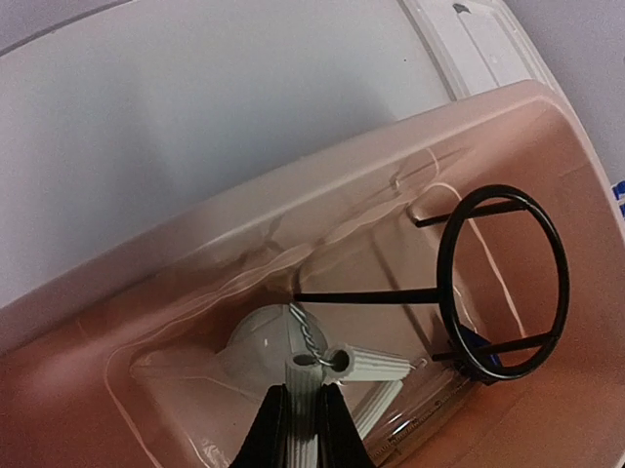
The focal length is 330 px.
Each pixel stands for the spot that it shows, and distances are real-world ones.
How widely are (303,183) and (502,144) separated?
0.139m

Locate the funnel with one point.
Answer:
(262, 341)

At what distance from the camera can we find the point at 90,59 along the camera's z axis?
231mm

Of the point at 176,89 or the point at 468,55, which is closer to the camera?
the point at 176,89

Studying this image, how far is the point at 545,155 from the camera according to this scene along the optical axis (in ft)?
0.480

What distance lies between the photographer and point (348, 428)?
2.68 inches

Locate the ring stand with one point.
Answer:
(503,283)

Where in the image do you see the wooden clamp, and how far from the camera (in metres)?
(317, 375), 0.083 metres

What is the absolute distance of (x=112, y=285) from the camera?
0.070m

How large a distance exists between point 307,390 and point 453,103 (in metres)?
0.107

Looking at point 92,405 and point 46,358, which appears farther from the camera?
point 92,405

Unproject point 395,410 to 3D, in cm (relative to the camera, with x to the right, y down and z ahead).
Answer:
(6.8, 13.4, 21.2)

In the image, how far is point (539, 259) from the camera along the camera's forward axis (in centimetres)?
17.5

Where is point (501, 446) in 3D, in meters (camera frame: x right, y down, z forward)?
(0.133, 0.147, 0.162)

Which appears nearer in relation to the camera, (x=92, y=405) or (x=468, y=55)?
(x=92, y=405)

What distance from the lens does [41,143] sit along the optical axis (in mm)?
206

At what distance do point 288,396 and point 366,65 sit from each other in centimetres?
29.2

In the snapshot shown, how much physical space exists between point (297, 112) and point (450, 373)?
240 millimetres

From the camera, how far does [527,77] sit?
34.9cm

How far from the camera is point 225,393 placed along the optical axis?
0.194 m
